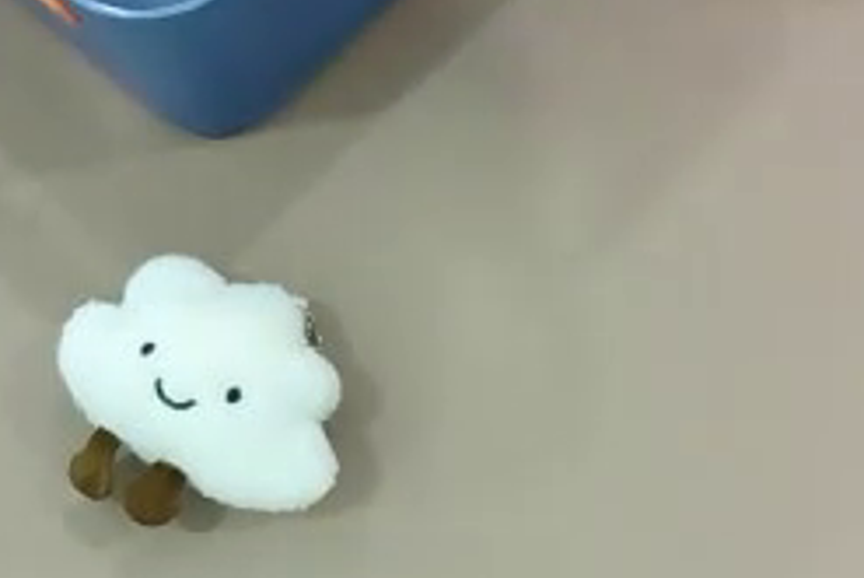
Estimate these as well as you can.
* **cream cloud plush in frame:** Yes.
